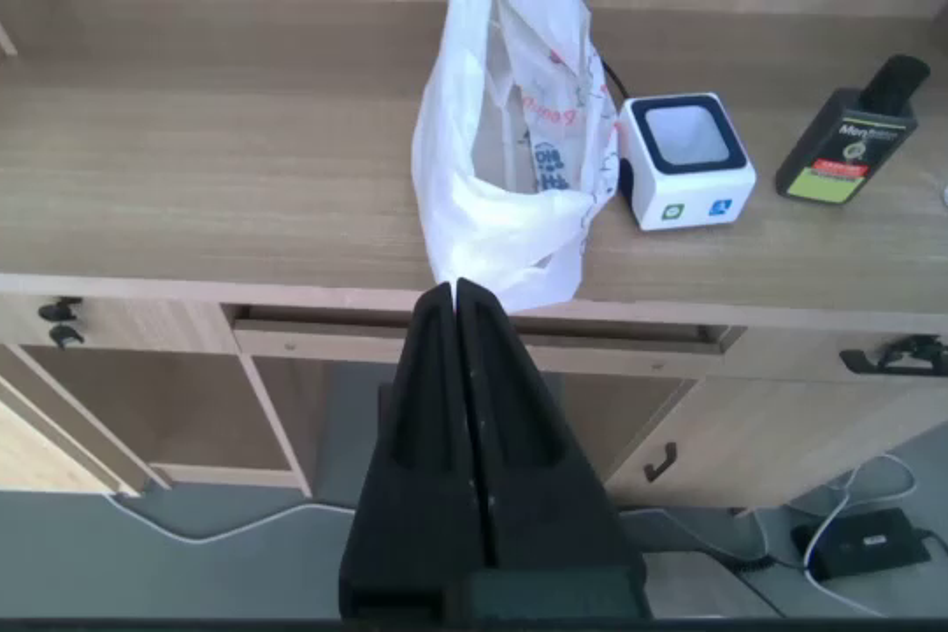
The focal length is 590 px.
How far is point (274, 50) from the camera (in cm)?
71.7
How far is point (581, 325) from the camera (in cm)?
60.3
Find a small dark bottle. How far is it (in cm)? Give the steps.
Location: (855, 134)
Opposite edges: (825, 104), (887, 159)
Apparent size = √((887 − 825)² + (159 − 104)²) = 83 px
Physical size ≈ 7.3 cm
Depth = focal length × physical size / apparent size = 590 × 7.3 / 83 = 51.9 cm
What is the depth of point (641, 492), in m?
0.972
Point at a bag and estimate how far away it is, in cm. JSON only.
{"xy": [515, 146], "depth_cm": 60.8}
